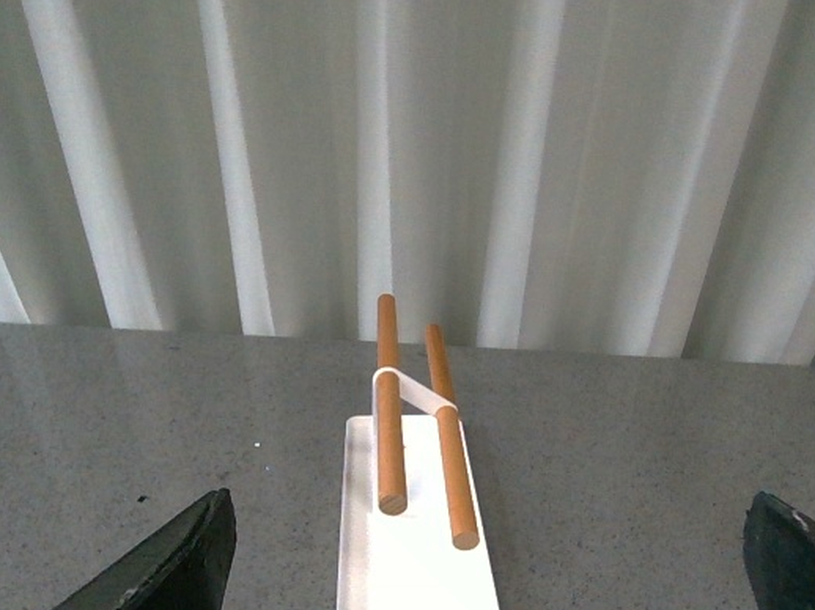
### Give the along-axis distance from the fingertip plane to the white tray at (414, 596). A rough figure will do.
21 centimetres more.

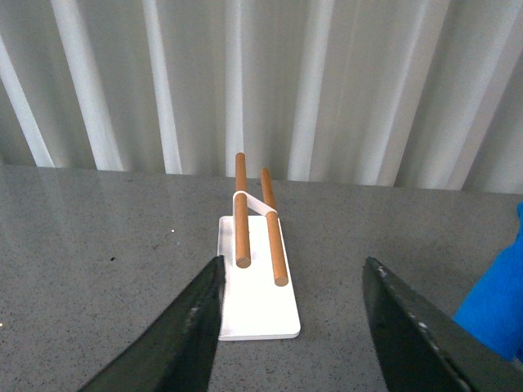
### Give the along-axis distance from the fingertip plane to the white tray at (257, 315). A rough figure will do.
20 centimetres more.

